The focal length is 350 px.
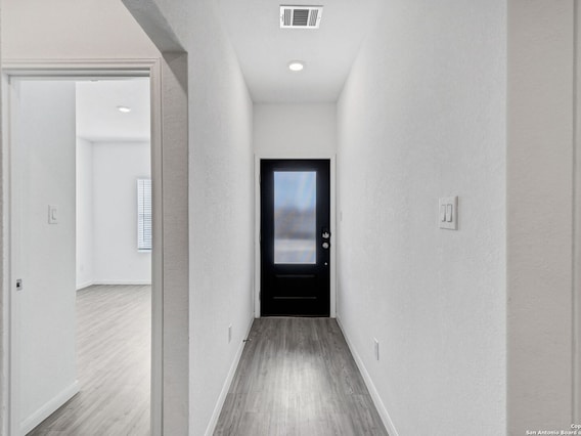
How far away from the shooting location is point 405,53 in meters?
1.77

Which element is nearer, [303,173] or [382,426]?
[382,426]

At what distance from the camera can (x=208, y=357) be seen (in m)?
1.94

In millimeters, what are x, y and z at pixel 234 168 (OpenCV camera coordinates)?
(-479, -426, 2979)

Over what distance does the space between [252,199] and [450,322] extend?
319 centimetres

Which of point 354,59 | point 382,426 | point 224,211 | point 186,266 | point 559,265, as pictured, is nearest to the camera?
point 559,265

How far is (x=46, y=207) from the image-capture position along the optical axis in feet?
7.40

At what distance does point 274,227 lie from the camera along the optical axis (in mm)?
4349

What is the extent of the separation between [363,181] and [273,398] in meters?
1.75

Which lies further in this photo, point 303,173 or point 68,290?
point 303,173

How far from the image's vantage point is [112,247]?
21.6 ft

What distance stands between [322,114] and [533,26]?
3.53 meters

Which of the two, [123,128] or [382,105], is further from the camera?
[123,128]

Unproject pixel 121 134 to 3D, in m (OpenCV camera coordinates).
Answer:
(-2.97, -1.46, 6.07)

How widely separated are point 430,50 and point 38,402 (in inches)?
115

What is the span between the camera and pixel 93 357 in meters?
3.14

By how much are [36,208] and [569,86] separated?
2659mm

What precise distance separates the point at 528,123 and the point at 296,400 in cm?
219

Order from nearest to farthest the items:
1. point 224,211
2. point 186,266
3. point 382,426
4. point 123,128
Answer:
point 186,266 → point 382,426 → point 224,211 → point 123,128

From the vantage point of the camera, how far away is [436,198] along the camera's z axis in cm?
140

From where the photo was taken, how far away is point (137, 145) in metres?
6.61

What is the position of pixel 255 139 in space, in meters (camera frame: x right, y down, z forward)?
(-0.44, -0.97, 4.30)

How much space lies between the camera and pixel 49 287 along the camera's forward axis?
2272mm
